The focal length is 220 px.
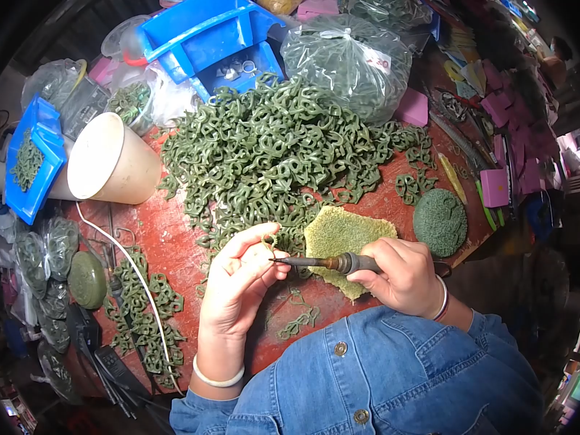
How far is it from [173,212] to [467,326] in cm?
47.8

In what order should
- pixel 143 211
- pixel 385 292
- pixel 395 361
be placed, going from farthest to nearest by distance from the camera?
pixel 143 211 > pixel 385 292 > pixel 395 361

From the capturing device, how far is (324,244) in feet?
0.839

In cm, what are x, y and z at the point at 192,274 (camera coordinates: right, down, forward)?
(-14.1, 8.2, 29.3)

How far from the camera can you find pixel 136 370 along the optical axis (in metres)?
0.267

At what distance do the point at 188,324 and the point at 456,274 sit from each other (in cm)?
133.2

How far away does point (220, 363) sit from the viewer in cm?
22.0

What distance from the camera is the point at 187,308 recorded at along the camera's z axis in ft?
0.938

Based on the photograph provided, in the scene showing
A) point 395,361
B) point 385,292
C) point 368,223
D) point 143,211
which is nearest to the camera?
point 395,361

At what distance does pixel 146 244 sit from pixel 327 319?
11.72 inches

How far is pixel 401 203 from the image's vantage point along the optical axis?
0.308 m

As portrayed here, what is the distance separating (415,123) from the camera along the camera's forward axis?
12.31 inches

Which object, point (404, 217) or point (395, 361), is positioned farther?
point (404, 217)

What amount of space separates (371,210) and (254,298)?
199mm

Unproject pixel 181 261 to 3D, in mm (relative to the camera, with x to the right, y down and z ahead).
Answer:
(-159, 63, 296)

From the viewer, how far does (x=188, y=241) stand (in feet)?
0.979

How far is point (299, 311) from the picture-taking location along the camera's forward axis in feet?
0.949

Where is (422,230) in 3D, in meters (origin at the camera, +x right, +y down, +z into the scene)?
(0.193, 0.018, 0.285)

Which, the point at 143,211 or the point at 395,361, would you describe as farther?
the point at 143,211

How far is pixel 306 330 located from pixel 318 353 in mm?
77

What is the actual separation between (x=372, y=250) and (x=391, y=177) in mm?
152

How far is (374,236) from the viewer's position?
0.261 meters
